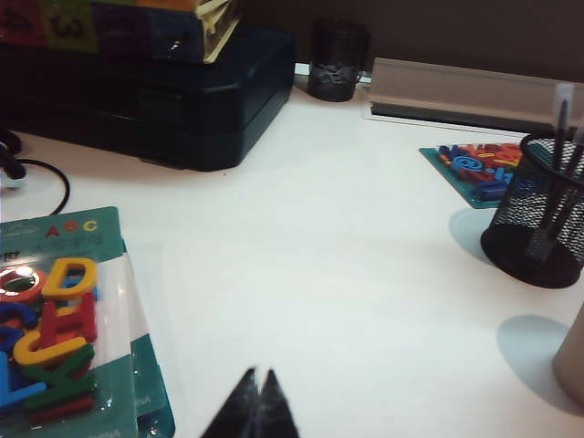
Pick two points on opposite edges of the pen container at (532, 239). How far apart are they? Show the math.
Actual span ≈ 12.1 cm
Opposite edges: (522, 280), (568, 141)
Span in the image = sqrt((568 - 522)^2 + (280 - 141)^2) = 146 px
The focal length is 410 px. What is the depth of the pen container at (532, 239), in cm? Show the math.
Depth = focal length * actual span / span in the image = 410 * 12.1 / 146 = 34.0 cm
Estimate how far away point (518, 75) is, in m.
0.643
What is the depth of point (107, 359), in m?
0.218
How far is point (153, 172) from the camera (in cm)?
42.5
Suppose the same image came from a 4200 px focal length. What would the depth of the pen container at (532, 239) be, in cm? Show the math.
Depth = focal length * actual span / span in the image = 4200 * 12.1 / 146 = 348.1 cm
